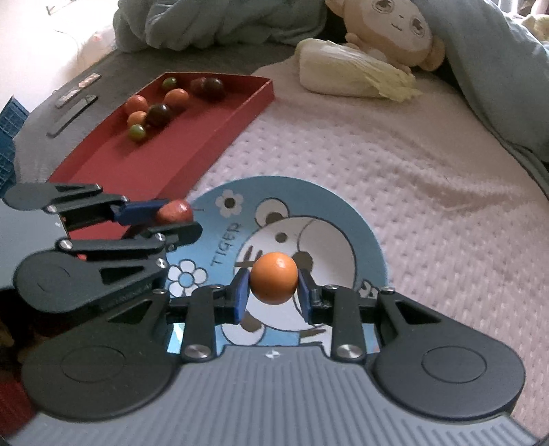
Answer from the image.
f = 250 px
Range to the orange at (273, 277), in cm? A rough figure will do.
13 centimetres

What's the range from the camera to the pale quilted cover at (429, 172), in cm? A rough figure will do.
26 centimetres

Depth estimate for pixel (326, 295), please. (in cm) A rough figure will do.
10 centimetres

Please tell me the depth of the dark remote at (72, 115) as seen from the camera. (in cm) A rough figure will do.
43 centimetres

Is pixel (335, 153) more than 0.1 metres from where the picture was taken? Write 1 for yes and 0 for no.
1

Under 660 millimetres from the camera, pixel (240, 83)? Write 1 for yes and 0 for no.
1

